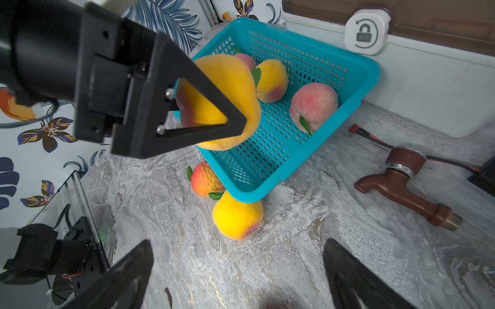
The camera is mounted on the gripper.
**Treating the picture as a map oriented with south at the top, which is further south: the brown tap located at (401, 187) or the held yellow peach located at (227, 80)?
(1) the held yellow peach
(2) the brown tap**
1

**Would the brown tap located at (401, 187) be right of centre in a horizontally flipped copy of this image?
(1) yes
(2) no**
2

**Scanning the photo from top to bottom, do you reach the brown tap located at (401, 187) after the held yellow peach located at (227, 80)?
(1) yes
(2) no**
1

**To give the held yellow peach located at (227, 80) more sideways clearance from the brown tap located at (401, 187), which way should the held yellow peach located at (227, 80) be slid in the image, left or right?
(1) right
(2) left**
2

